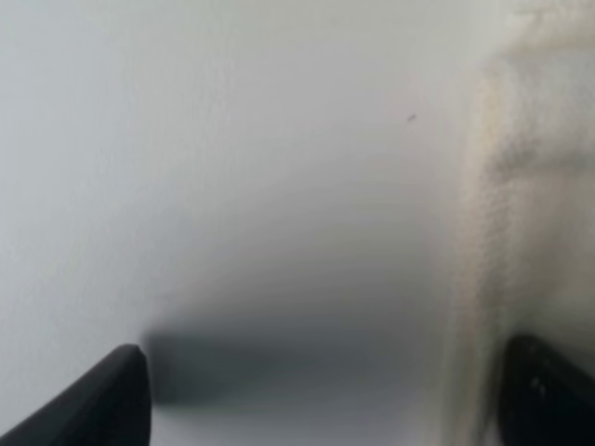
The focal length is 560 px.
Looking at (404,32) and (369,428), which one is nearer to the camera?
(404,32)

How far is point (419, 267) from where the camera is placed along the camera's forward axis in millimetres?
115

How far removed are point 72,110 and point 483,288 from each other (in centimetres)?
8.7

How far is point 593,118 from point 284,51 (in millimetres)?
57

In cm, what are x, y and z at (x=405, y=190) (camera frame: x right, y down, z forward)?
(2.1, -0.6, 11.0)

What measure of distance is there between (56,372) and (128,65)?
0.222 ft

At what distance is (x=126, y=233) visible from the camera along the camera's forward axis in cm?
11.4

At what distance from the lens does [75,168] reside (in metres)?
0.110

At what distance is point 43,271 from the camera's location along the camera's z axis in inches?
4.60

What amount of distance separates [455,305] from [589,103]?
4.6 cm

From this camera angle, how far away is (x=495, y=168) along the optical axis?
108mm

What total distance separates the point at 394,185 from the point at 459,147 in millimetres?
14

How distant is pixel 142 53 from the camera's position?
10.3 centimetres

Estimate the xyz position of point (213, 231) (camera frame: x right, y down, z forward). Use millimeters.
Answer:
(-17, 2, 114)

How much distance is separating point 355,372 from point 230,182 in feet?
0.162

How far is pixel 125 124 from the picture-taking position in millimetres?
107

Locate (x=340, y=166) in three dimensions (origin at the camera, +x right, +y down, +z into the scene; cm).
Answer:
(0.9, -1.0, 10.9)

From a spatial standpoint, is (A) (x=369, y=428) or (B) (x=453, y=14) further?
(A) (x=369, y=428)

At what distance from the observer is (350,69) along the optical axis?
0.104 m

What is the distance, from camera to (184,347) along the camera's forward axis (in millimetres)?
122
